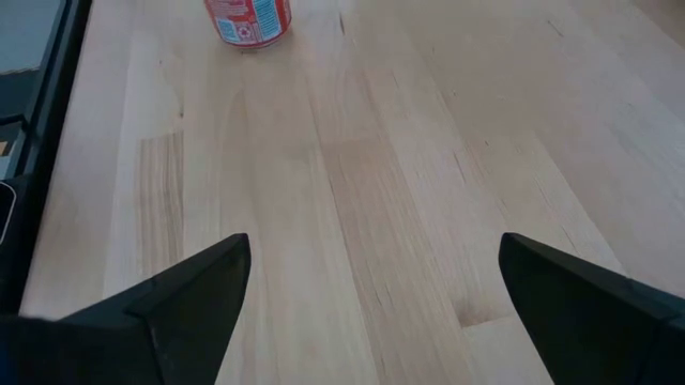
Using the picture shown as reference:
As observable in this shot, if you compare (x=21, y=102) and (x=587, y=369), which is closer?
(x=587, y=369)

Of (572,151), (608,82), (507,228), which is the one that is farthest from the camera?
(608,82)

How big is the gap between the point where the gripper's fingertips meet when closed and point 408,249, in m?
0.10

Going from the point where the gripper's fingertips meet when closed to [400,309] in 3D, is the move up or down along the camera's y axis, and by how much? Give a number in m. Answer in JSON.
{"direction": "down", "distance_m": 0.044}

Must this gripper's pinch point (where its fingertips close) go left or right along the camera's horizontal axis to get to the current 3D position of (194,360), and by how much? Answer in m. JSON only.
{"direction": "left", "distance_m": 0.042}

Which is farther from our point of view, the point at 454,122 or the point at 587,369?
the point at 454,122

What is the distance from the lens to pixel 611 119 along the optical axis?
0.23 metres

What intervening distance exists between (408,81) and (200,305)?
0.23m

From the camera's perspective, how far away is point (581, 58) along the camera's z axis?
26.3cm

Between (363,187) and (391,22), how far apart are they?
0.539 feet

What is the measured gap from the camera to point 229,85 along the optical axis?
276mm

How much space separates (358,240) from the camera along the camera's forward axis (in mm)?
204

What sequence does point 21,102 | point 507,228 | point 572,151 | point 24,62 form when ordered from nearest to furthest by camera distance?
point 507,228 → point 572,151 → point 21,102 → point 24,62

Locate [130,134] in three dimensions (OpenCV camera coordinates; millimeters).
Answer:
(-158, -42, 259)

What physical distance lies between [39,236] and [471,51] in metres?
0.33

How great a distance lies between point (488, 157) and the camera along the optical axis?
22.5cm

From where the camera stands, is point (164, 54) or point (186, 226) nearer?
point (186, 226)

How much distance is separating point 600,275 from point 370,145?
0.566 ft

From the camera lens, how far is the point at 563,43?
0.27m

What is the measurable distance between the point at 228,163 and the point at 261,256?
73 millimetres

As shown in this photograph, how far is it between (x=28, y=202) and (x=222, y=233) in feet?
0.44

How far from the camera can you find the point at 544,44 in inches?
10.75

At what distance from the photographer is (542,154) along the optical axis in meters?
0.22

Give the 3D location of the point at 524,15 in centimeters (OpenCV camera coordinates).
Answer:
(15.4, -14.8, 29.1)

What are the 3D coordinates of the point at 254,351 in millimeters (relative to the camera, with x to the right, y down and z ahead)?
(-45, 82, 179)

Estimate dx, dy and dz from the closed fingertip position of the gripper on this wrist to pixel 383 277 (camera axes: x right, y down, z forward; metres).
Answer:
(0.012, 0.029, 0.084)

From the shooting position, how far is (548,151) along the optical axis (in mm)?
225
